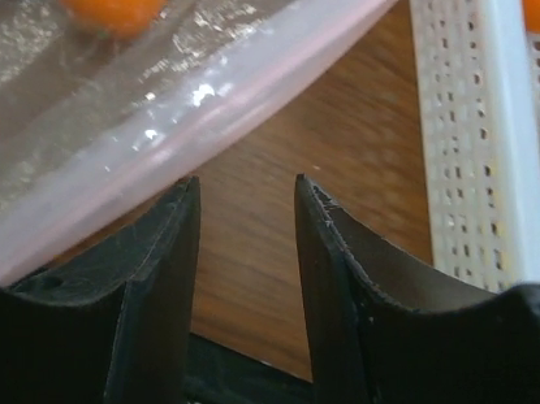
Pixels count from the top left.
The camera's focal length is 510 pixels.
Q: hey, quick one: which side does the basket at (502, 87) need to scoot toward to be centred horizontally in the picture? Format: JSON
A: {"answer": "left"}
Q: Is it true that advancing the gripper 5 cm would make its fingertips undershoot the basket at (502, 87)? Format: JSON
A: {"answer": false}
